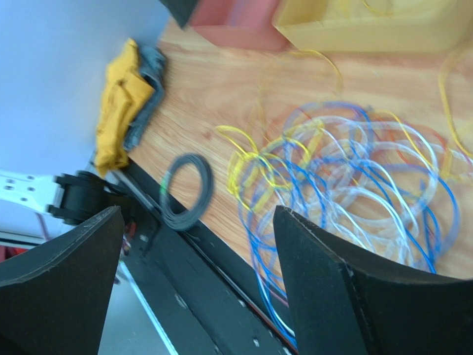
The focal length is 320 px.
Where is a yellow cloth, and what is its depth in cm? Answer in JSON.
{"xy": [128, 91], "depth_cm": 64.5}
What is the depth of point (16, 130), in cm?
73.5
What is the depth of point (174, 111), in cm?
60.9
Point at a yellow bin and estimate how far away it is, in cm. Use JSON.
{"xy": [323, 25], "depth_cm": 32.2}
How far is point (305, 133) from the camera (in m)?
0.369
